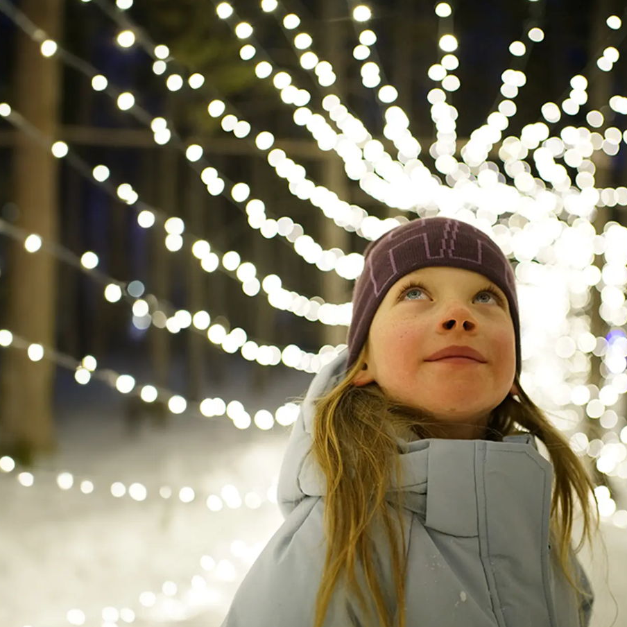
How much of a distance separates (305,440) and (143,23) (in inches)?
214

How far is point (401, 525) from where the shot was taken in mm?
1107

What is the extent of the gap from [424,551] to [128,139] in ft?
14.4

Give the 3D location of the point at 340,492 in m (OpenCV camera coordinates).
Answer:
(0.05, 0.31, 1.13)

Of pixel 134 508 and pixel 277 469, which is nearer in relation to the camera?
pixel 134 508

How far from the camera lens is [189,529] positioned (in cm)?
358

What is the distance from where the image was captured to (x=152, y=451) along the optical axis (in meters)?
5.39

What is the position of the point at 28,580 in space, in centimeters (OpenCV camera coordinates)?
(-127, 120, 298)

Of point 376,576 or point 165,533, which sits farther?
point 165,533

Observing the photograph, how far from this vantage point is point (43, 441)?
4840mm

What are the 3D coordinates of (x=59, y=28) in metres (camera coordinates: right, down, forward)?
(-1.78, -2.00, 4.59)

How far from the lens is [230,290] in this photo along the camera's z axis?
33.2 feet

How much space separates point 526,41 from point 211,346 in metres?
5.81

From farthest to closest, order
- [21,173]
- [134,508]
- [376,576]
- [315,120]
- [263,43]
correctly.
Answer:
[263,43]
[21,173]
[134,508]
[315,120]
[376,576]

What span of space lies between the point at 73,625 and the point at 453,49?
9.49ft

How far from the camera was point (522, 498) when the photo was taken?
3.68 feet

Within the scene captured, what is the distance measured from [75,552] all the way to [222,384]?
5.80 meters

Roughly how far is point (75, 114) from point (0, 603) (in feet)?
16.5

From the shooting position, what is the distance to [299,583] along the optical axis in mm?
1074

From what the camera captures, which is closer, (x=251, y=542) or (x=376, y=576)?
(x=376, y=576)

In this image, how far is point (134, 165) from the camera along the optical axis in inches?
350

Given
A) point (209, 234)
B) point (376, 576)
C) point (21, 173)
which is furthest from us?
point (209, 234)

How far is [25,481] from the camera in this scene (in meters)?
2.92
